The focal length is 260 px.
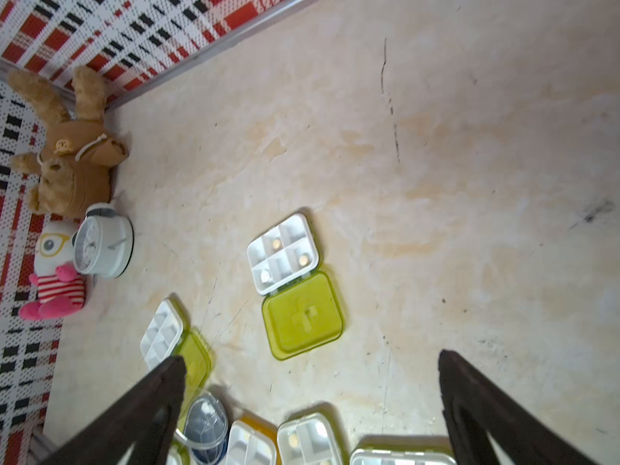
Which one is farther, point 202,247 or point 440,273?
point 202,247

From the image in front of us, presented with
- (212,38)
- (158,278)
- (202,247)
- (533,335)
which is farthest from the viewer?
(212,38)

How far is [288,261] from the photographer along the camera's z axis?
30.9cm

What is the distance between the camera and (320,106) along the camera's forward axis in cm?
33.6

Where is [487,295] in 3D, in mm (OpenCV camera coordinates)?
(149, 49, 221)

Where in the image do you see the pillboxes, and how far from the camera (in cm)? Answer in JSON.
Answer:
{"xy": [283, 254], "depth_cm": 31.2}

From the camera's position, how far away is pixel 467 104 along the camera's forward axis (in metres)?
0.251

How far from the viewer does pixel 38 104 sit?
1.781 ft

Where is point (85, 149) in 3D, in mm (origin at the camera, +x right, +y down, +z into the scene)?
(-471, -162, 540)

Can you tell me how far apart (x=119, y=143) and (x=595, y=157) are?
29.39 inches

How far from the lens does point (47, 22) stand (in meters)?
0.481

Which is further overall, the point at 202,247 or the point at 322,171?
the point at 202,247

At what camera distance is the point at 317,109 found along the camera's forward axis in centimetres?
33.8

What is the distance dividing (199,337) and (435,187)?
36.0cm

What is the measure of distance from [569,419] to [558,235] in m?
0.123

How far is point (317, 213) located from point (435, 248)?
0.439ft

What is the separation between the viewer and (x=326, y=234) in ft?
0.997

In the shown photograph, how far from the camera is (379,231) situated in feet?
0.899
